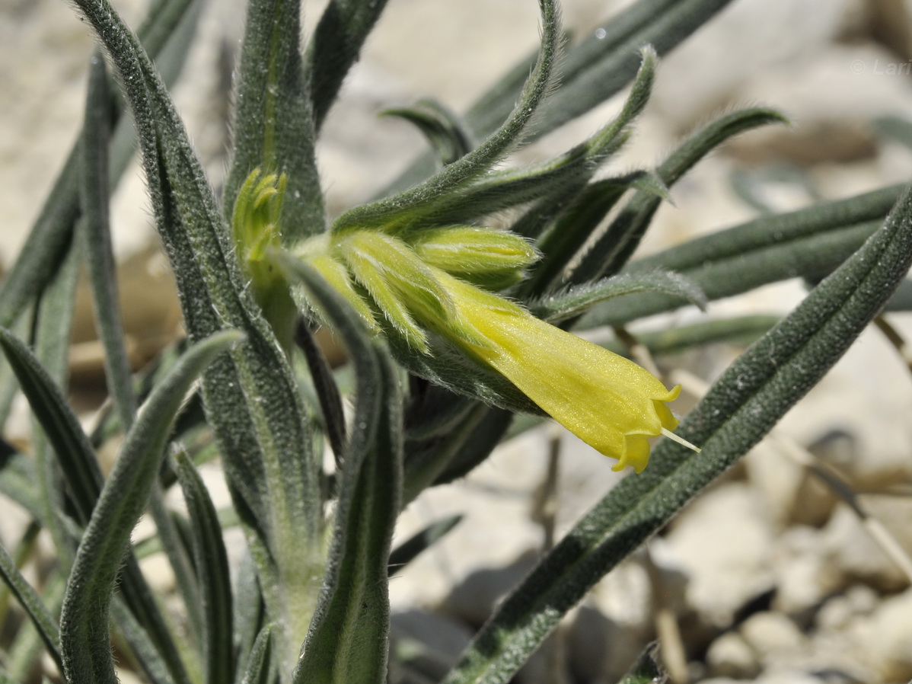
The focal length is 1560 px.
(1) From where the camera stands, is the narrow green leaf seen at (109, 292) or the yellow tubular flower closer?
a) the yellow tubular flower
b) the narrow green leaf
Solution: a
